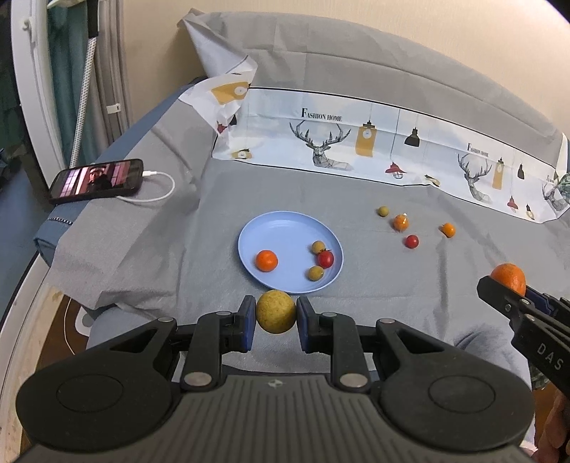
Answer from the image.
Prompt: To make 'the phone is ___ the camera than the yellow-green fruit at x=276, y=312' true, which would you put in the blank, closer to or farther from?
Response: farther from

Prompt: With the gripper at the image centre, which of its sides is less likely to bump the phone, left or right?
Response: right

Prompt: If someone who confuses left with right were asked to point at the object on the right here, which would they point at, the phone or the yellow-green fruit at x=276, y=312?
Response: the phone

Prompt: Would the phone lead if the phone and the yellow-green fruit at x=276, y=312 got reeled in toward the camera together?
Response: no

